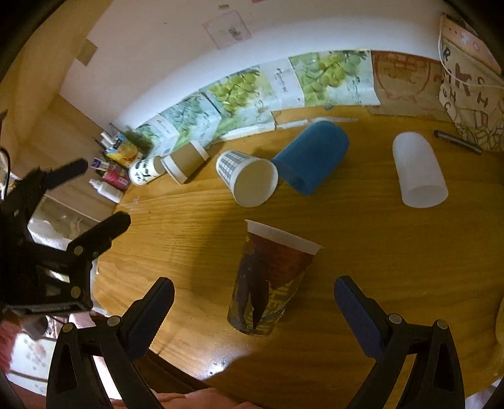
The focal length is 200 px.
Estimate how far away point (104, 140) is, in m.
0.43
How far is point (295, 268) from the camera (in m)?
0.17
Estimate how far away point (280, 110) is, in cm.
35.3
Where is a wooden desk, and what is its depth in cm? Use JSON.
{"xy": [378, 252], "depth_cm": 19.4}
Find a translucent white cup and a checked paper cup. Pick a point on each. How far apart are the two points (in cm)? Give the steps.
Translucent white cup: pixel (417, 168), depth ≈ 15.5 cm
Checked paper cup: pixel (247, 176), depth ≈ 24.5 cm
Gap across the image ≈ 19.1 cm
Depth gap = 24.5 - 15.5 = 9.0 cm
Straight-line distance = √(gap across the image² + depth gap²) = √(19.1² + 9.0²) = 21.1 cm
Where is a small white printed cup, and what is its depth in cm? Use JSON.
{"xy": [145, 170], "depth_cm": 41.2}
